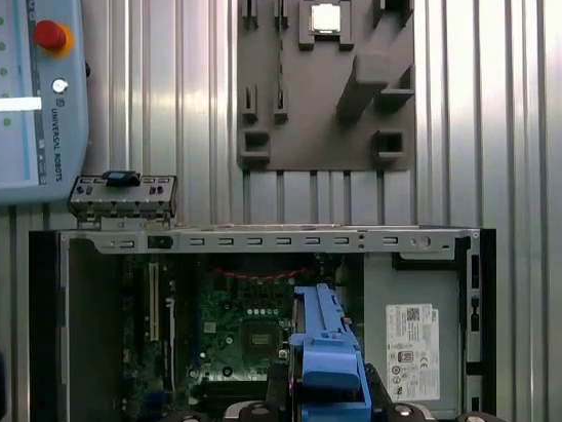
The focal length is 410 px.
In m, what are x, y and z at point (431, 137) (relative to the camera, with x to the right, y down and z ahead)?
(0.180, -0.088, 0.479)

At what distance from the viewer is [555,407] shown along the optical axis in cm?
46.6

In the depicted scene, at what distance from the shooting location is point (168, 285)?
16.11 inches

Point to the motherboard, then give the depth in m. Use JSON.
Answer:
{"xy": [239, 319], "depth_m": 0.463}

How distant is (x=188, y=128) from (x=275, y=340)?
26.6 centimetres

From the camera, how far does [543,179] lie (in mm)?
473

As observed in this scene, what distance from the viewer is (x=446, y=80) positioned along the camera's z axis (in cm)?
48.0

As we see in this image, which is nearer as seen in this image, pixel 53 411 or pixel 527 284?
pixel 53 411

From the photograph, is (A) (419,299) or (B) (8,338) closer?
(A) (419,299)

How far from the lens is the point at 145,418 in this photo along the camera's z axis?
459 mm

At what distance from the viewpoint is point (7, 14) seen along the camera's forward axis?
458 millimetres

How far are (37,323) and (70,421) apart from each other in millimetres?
82

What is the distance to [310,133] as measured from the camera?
1.553ft

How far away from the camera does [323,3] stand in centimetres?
47.1

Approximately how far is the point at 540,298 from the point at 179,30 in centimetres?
53.9

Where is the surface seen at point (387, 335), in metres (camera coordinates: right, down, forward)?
(0.085, 0.100, 0.320)

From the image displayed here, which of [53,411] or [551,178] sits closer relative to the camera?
[53,411]

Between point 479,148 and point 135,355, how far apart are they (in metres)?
0.470

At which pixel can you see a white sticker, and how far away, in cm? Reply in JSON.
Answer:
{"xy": [411, 347], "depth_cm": 31.9}

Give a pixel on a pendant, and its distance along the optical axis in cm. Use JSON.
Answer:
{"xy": [22, 79], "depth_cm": 45.5}
